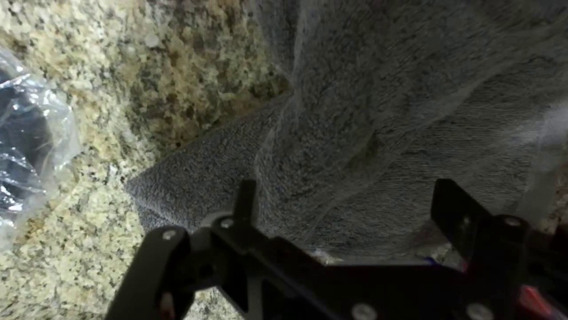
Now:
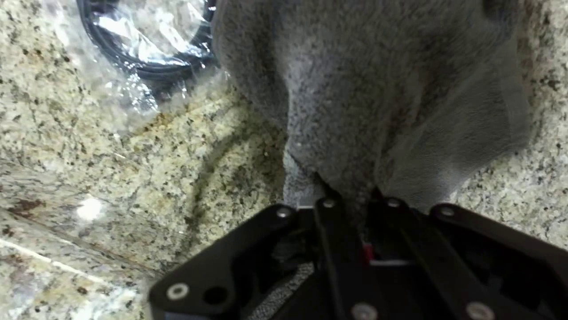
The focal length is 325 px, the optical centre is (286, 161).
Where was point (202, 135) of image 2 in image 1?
[80, 228]
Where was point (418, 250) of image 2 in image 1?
on the gripper
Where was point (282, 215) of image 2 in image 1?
on the gripper
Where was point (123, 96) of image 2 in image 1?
out of view
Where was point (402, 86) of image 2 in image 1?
moved
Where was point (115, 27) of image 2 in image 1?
out of view
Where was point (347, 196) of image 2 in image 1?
moved
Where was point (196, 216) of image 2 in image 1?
hidden
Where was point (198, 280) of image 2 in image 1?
on the gripper
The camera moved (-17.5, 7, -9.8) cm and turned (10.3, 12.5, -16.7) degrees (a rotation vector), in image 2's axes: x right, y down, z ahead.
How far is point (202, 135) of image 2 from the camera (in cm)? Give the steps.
Match in image 1: (80, 228)
Lens distortion: small
Corrected for the turn = (80, 228) rotated by (-10.3, -12.5, 16.7) degrees = (-74, 220)
Parallax in x = -74 - 202 = -276 px
Pixels from centre = -74 - 286 = -360 px
Depth = (focal length × move right - pixels from centre × move ahead) / parallax = (325 × (-17.5) - (-360) × (-9.8)) / (-276) = (-5687.5 - 3528) / (-276) = -9215.5 / (-276) = 33.4 cm
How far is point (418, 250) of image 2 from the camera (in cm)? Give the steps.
Match in image 1: it moves with the camera, so can't triangulate
Estimated depth ≈ 9.5 cm
